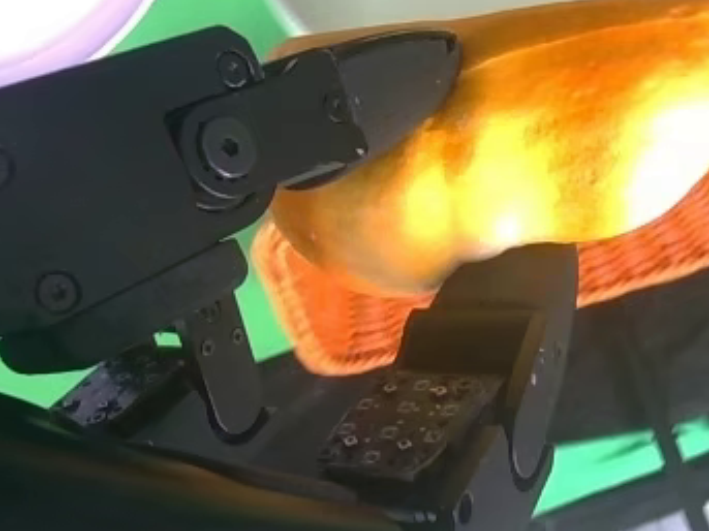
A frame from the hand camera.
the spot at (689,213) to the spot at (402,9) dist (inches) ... 11.0
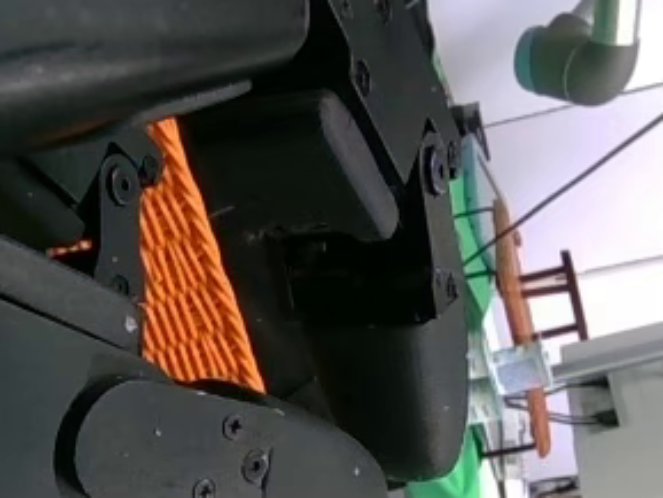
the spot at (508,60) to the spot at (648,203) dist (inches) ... 17.6
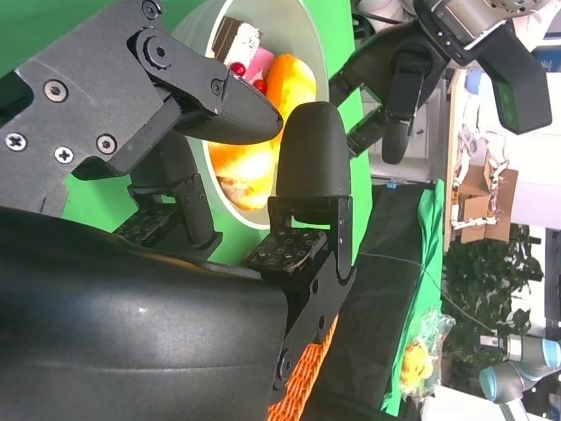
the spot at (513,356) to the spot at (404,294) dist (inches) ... 15.7
